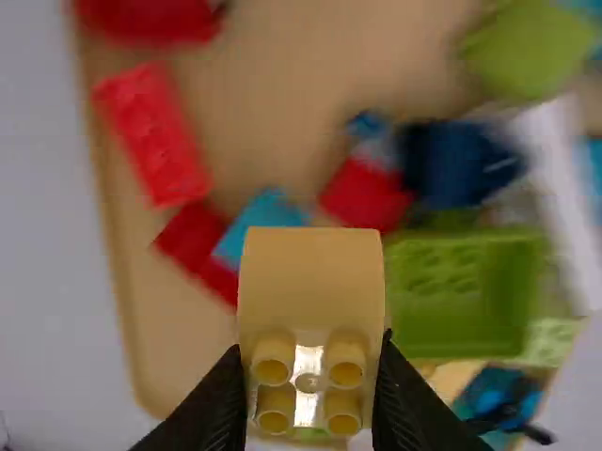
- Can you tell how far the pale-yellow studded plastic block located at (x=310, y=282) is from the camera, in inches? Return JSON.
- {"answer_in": 3.2}
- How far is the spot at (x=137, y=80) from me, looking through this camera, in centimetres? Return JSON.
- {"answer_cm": 16.7}
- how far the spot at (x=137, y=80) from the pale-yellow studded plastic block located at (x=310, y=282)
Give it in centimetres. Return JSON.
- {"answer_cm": 14.1}
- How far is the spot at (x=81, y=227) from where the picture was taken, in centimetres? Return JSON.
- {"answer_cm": 22.2}
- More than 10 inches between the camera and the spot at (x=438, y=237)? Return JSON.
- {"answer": false}
